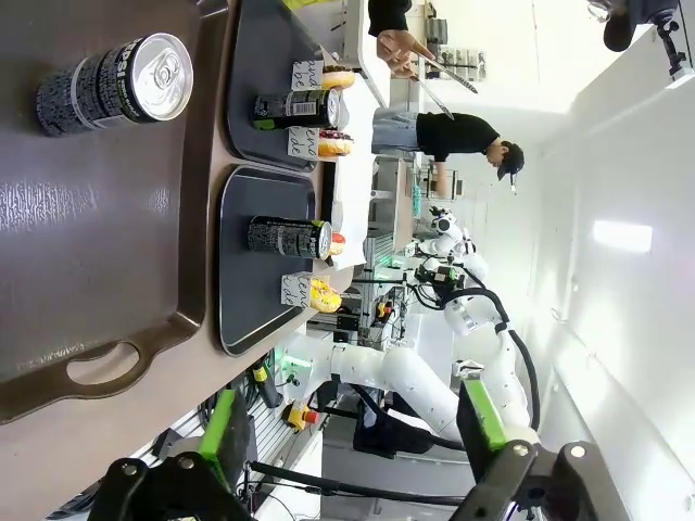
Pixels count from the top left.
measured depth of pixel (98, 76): 16.7 centimetres
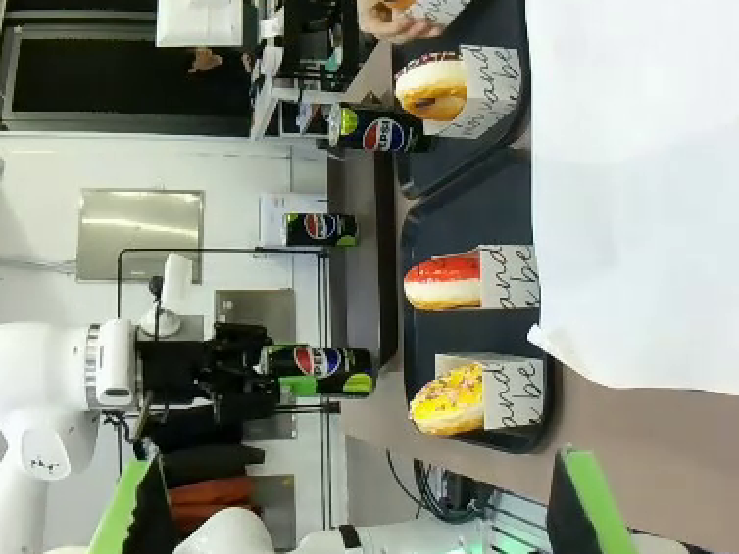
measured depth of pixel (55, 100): 474.5 centimetres
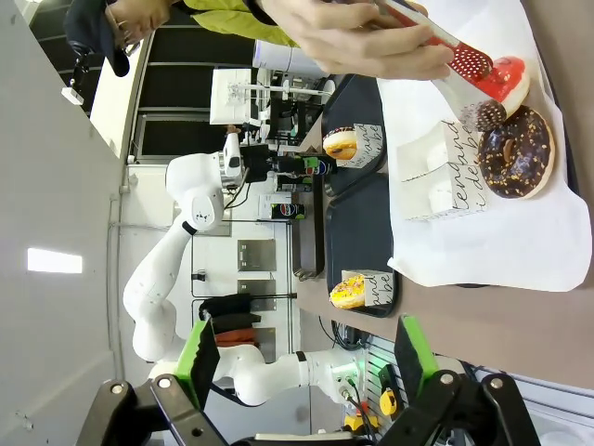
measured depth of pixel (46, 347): 242.3 centimetres
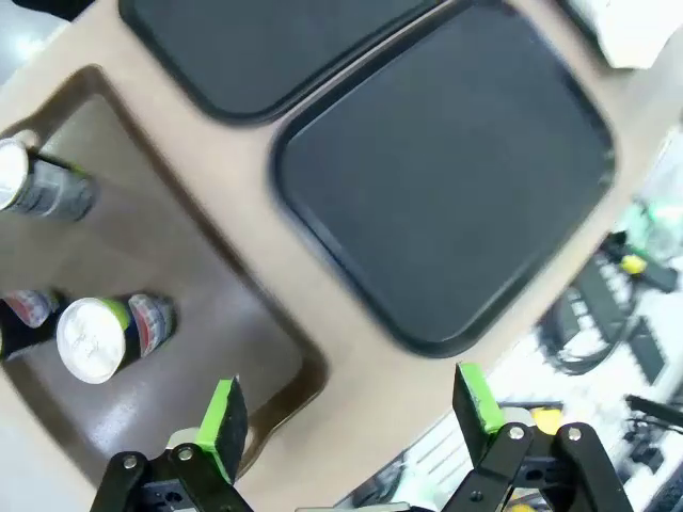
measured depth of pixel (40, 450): 30.5 centimetres
